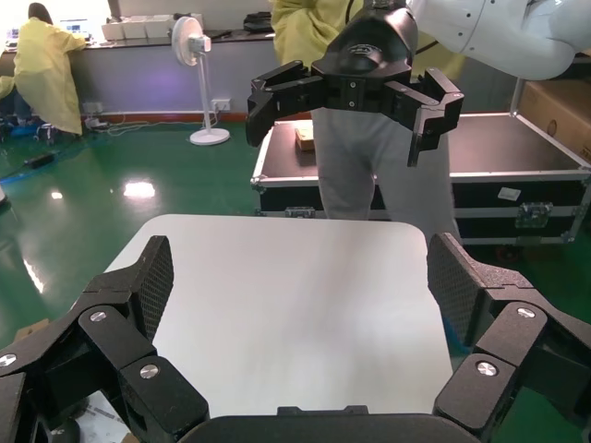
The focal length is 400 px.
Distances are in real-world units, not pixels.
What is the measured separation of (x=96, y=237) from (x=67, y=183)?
76.7cm

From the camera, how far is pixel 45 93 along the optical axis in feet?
10.398

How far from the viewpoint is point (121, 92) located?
3567mm

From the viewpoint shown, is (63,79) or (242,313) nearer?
(242,313)

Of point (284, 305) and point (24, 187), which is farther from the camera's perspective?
point (24, 187)

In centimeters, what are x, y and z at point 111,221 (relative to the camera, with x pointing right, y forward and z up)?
(-107.4, 227.5, -0.4)

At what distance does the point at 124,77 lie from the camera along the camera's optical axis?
137.17 inches

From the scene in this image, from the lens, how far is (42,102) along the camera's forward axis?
321.0cm

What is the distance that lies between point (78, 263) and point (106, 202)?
0.604m

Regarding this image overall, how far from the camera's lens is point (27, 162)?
286.4 centimetres

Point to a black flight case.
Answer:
(518, 176)

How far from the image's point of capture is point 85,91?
11.737 feet

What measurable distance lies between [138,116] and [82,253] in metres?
2.058

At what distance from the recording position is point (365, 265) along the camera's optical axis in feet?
2.357

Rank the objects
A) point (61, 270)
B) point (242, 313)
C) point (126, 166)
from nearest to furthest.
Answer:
point (242, 313) → point (61, 270) → point (126, 166)

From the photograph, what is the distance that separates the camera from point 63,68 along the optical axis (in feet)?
10.501

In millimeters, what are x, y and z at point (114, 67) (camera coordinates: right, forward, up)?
(-1596, 3438, 1349)

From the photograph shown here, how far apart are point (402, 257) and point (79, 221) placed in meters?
2.110
